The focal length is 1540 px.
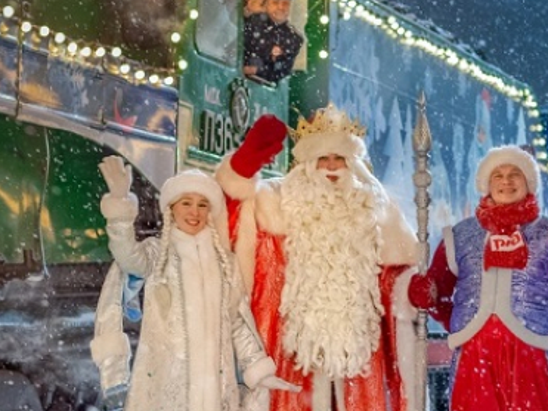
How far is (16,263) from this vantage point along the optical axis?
611cm

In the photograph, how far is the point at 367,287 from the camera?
19.0ft

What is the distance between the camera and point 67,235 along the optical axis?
21.5ft

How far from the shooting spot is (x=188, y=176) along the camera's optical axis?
5.55m

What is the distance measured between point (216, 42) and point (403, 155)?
9.27ft

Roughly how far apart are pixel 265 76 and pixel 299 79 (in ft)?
1.64

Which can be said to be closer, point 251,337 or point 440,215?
point 251,337

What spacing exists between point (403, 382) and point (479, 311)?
41 centimetres

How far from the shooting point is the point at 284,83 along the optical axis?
26.7 ft

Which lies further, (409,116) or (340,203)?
(409,116)

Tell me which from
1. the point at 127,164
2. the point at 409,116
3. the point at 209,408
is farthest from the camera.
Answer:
the point at 409,116

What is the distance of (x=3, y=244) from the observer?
240 inches

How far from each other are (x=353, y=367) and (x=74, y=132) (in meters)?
1.60

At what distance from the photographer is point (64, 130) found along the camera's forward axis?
635cm

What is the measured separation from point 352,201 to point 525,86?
758cm

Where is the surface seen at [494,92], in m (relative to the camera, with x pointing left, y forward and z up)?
(-1.73, 12.19, 0.89)

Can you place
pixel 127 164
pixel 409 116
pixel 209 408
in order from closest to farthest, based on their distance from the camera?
pixel 209 408, pixel 127 164, pixel 409 116

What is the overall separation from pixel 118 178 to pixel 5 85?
2.65 feet

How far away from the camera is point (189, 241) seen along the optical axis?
5.54 m

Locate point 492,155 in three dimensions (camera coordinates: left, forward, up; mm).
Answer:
(-837, 5929, 189)

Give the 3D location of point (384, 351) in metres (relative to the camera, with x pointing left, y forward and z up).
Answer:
(-0.43, 5.90, -0.56)

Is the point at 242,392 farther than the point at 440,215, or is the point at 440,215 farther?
the point at 440,215

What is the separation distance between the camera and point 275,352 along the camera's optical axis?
18.8 feet
